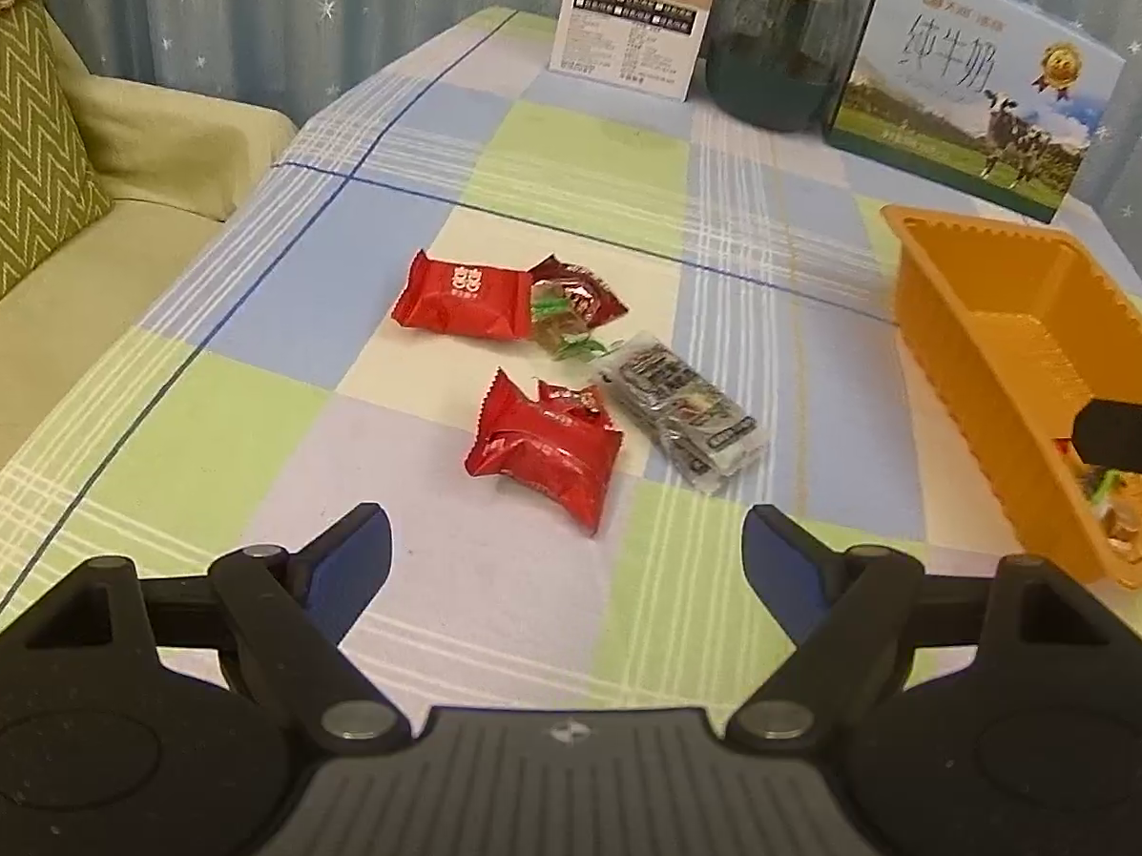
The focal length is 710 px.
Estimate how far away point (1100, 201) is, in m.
0.772
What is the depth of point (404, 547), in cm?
26.7
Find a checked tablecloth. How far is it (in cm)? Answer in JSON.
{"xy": [568, 159], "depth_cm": 51.0}
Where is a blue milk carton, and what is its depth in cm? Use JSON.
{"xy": [973, 84], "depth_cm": 56.0}
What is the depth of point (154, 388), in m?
0.296
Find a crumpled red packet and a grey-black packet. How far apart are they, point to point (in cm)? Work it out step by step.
Crumpled red packet: pixel (546, 448), depth: about 27.9 cm
Grey-black packet: pixel (687, 410), depth: about 31.8 cm
Difference across the image: about 6.3 cm
Depth difference = 31.8 - 27.9 = 3.9 cm
Straight-line distance = sqrt(difference across the image^2 + depth difference^2) = sqrt(6.3^2 + 3.9^2) = 7.4 cm
